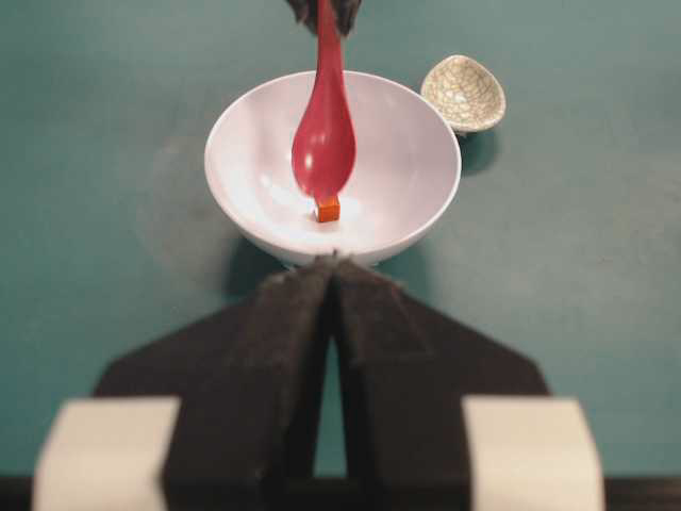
Query: What's the length of the vector from the bowl located at 404,203 to the point at 88,185 in mm? Number only.
Result: 162
Query: what depth is the bowl located at 404,203 at
[mm] Number only.
Result: 295
Query: Which of the two, the point at 165,98 or the point at 83,360, is further from the camera?
Result: point at 165,98
Query: Less than 200 millimetres from the camera: is that where the point at 541,261 is?
Result: nope
Query: what is distance of the point at 631,281 to the camera
[mm] Number only.
Result: 313
Query: From the camera, how far is the point at 88,185 in mm? Number only.
Result: 342
